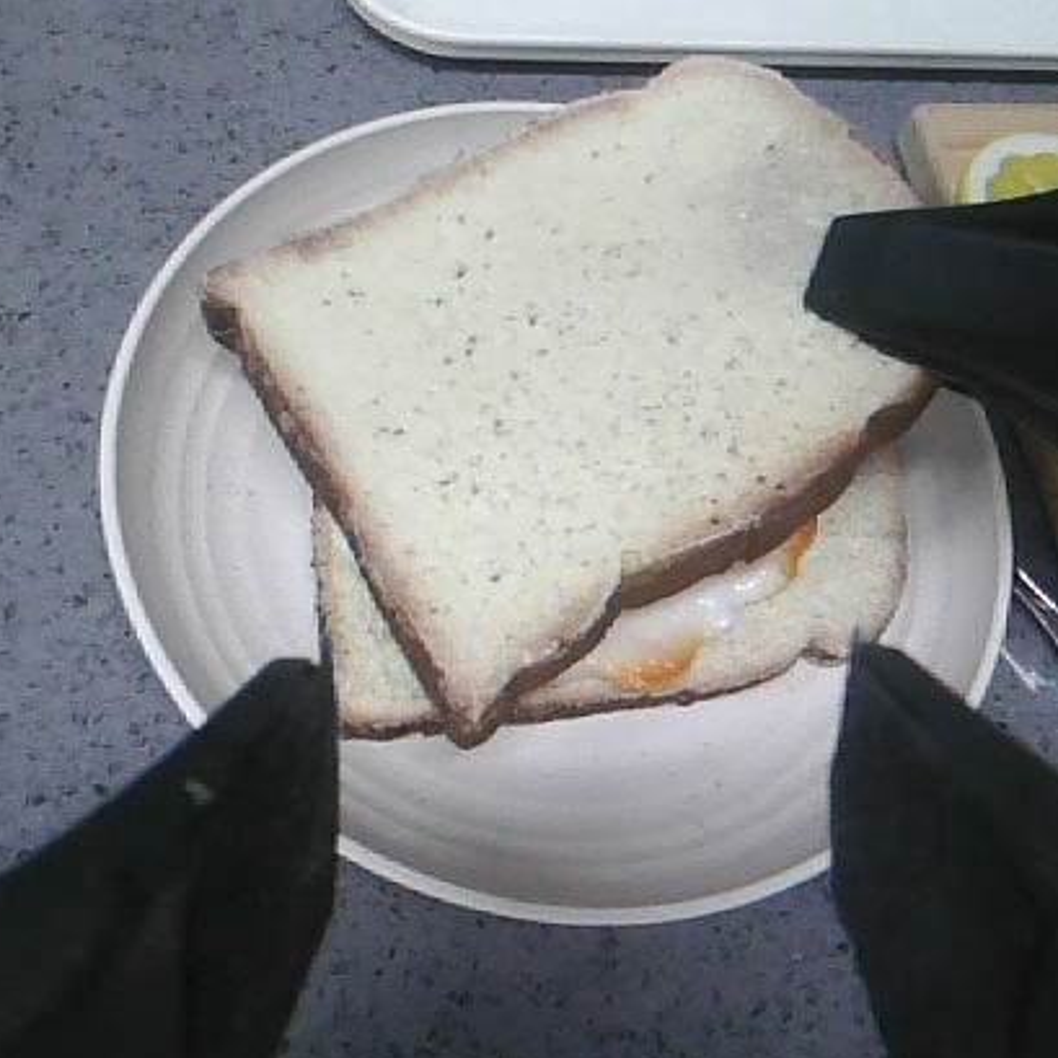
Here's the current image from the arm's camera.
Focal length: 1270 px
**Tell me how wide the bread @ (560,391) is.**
~143 mm

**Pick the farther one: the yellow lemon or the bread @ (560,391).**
The yellow lemon

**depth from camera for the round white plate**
~262 mm

